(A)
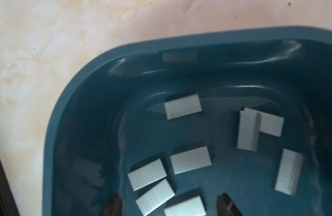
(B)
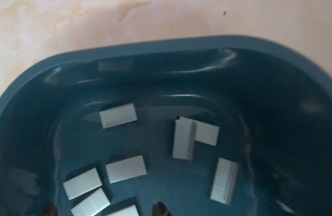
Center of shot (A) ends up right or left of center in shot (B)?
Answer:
Left
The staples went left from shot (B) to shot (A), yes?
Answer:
No
